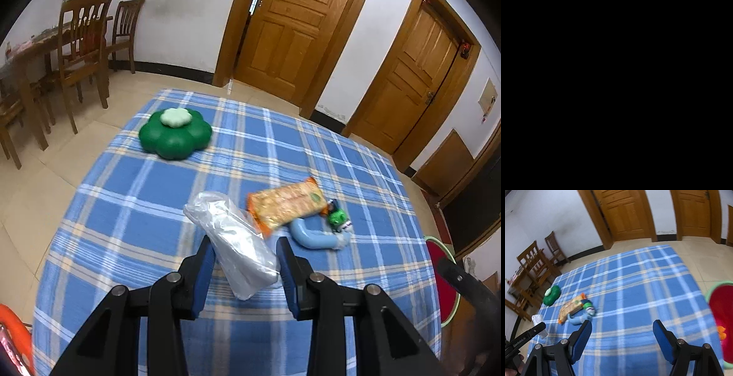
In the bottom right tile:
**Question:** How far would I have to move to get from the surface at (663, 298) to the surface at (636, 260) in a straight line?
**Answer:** 16.7 cm

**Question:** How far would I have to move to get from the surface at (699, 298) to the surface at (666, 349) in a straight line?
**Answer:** 15.6 cm

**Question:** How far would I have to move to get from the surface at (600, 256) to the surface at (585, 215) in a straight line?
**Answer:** 83.9 cm

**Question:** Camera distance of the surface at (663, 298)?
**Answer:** 18.7 cm

